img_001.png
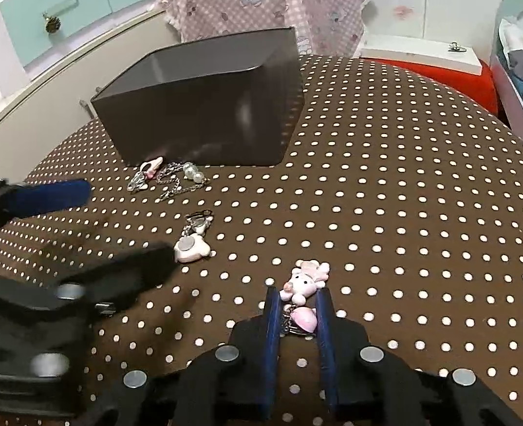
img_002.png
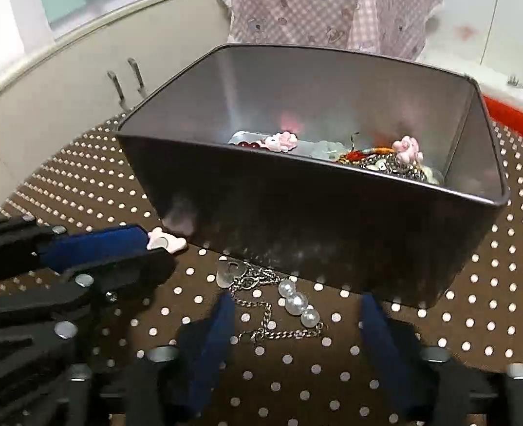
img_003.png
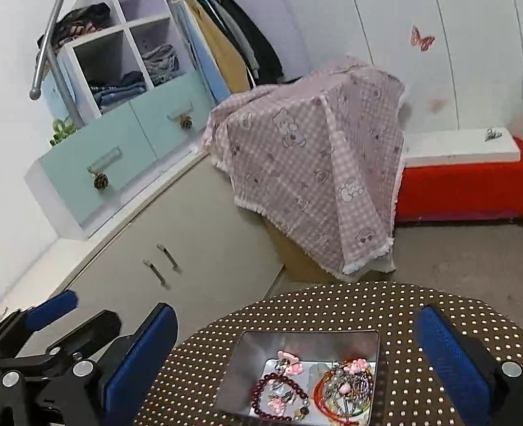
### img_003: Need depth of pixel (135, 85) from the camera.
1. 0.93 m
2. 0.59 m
1. 0.93 m

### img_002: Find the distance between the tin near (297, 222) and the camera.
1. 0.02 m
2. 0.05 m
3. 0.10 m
3. 0.10 m

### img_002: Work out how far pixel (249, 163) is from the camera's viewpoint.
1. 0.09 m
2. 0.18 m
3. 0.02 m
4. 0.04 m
1. 0.09 m

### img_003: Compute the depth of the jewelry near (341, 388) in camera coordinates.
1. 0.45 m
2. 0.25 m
2. 0.25 m

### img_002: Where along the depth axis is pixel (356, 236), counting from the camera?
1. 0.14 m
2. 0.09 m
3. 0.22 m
2. 0.09 m

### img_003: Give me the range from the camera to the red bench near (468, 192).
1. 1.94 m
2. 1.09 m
2. 1.09 m

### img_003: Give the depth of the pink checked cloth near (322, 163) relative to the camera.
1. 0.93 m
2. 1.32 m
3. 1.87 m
1. 0.93 m

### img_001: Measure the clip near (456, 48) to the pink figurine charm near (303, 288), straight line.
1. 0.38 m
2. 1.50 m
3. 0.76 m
2. 1.50 m

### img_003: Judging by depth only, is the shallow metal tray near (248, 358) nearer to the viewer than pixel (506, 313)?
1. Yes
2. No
1. Yes

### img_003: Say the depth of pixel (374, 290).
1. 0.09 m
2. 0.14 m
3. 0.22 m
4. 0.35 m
4. 0.35 m

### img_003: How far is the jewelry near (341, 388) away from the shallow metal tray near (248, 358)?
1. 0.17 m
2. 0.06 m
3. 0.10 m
3. 0.10 m

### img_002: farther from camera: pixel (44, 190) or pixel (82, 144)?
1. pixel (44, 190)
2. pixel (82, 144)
2. pixel (82, 144)

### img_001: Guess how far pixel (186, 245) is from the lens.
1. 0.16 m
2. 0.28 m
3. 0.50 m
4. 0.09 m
1. 0.16 m

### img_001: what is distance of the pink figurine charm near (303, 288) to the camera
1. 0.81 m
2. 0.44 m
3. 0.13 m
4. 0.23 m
3. 0.13 m

